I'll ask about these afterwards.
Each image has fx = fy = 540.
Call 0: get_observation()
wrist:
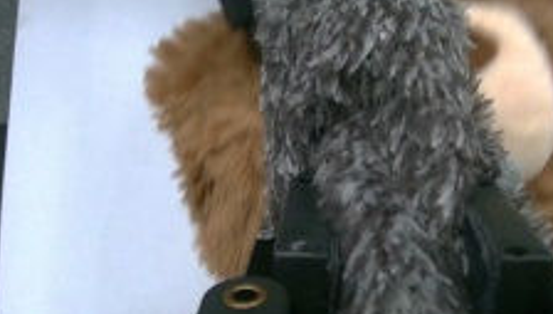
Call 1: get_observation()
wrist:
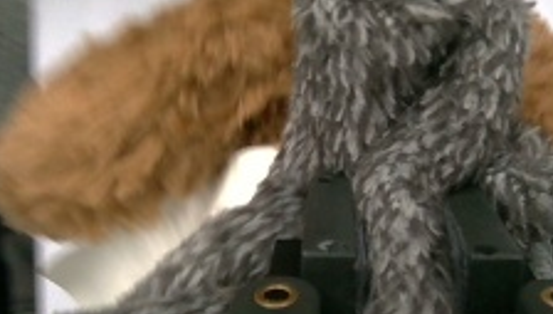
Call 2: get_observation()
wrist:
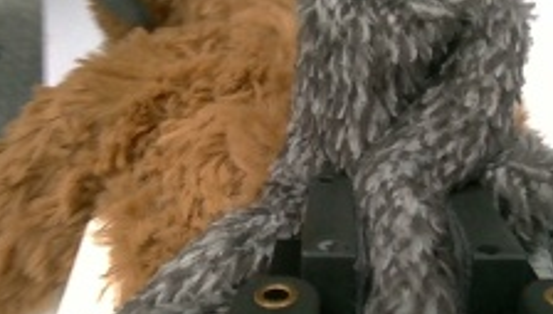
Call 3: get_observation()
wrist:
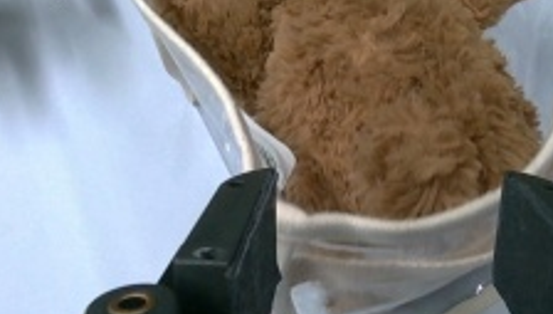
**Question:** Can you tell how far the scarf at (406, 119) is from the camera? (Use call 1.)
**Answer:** Approximately 4.0 inches

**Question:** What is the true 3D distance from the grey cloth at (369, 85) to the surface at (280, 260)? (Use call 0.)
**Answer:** Approximately 1.4 inches

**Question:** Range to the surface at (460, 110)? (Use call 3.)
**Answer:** Approximately 7.2 inches

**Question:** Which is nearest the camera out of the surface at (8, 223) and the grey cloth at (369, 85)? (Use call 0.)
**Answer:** The grey cloth at (369, 85)

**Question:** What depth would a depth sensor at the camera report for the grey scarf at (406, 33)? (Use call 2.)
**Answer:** Approximately 4.0 inches

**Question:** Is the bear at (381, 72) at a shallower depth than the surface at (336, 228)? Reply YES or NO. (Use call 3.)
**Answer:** NO

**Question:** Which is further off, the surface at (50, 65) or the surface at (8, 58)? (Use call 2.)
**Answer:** The surface at (8, 58)

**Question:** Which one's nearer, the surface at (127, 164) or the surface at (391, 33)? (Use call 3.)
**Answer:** The surface at (391, 33)

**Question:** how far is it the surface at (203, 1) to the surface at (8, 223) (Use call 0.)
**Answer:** Approximately 5.4 inches

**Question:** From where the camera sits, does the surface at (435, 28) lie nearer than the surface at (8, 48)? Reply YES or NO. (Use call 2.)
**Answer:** YES

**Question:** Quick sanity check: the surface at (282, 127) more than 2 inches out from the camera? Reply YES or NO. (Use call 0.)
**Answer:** YES

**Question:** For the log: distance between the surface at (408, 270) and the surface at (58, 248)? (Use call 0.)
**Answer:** Approximately 6.7 inches

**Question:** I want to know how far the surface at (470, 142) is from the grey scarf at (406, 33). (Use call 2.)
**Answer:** Approximately 1.0 inches

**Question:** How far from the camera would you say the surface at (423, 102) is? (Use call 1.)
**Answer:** Approximately 4.0 inches

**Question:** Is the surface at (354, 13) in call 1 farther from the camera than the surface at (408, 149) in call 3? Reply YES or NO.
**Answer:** NO

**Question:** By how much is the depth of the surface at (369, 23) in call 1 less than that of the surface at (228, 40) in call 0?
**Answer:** 2.3 inches

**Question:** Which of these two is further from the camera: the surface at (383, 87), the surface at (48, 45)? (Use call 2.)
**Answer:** The surface at (48, 45)

